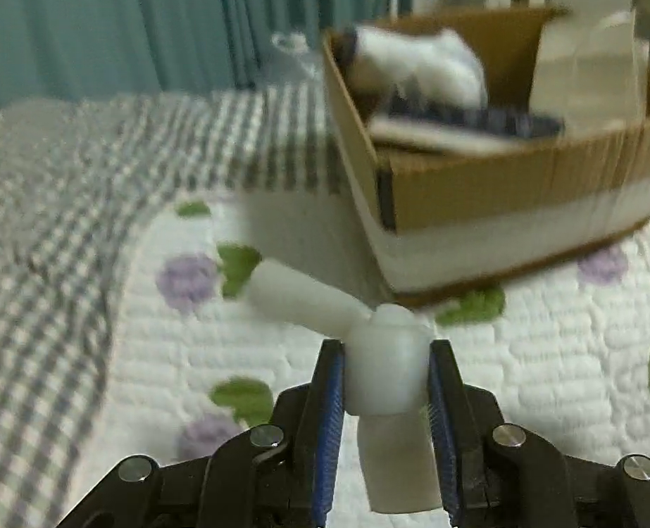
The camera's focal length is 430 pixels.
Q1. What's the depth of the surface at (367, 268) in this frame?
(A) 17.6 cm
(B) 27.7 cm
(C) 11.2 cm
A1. (B)

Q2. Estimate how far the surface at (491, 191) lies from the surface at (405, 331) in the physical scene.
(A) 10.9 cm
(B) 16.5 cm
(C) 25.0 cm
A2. (A)

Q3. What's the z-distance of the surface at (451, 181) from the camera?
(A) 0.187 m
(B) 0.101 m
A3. (A)

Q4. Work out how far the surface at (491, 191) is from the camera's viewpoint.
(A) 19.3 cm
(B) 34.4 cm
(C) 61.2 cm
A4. (A)

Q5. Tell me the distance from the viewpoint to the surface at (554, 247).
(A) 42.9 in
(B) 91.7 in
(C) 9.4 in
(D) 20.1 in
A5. (C)

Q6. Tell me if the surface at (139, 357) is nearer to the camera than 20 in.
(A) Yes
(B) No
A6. (A)

